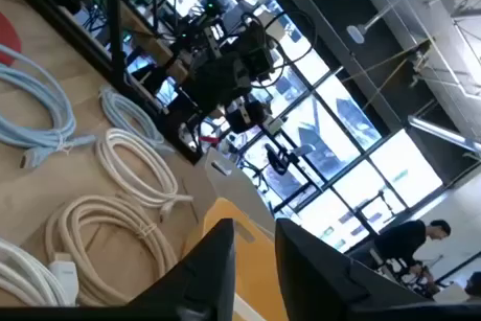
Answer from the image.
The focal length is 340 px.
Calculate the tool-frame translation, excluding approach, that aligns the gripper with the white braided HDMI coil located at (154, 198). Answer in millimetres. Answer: It's 118 mm left and 135 mm down in the gripper's frame.
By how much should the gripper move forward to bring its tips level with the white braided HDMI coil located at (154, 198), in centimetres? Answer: Roughly 33.6 cm ahead of the tips.
